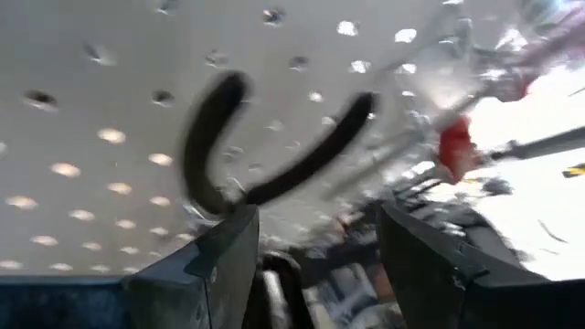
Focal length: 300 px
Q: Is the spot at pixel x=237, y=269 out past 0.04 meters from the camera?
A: yes
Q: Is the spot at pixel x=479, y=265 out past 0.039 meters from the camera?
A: yes
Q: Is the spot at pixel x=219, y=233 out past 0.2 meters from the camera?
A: no
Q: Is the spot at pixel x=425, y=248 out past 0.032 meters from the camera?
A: yes
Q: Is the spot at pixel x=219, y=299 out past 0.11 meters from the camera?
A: no
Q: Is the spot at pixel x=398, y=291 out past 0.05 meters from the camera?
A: yes
